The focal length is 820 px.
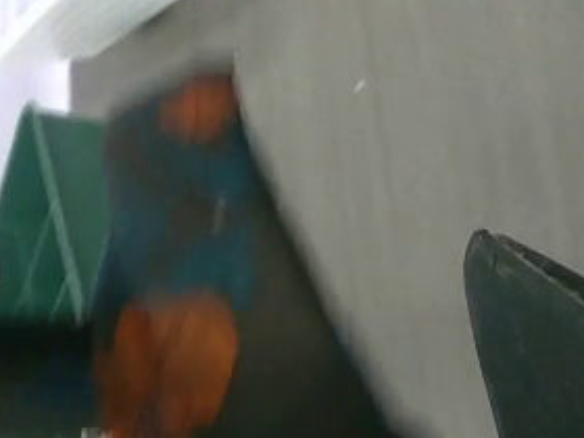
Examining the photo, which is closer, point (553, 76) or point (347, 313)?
point (553, 76)

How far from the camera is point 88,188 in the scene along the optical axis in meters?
0.48

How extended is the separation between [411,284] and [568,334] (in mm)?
217

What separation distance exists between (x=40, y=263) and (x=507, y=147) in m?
0.36

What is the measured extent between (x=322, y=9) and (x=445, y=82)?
97 millimetres

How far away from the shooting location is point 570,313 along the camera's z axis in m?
0.11

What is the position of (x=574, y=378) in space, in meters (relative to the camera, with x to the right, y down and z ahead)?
(0.036, 0.020, 0.107)

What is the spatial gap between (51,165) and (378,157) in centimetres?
22.5

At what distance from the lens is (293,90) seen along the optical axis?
403mm

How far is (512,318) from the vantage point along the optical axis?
129 mm

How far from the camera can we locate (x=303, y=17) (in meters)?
0.40

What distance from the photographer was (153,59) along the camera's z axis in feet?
1.83

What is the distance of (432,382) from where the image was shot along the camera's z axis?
31.2 centimetres

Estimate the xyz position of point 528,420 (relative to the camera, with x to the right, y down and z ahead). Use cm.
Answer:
(3.4, 2.9, 12.4)

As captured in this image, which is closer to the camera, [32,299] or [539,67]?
[539,67]

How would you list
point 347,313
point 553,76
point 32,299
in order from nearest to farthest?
point 553,76 → point 347,313 → point 32,299

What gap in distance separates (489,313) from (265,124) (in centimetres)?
29.5

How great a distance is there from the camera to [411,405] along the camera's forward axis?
1.053 feet

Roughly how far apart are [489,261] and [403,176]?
0.19 m

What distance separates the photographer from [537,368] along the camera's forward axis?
0.390 feet

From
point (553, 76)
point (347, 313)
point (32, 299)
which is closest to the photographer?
point (553, 76)

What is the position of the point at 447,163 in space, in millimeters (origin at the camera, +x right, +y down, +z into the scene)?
(58, -21, 309)
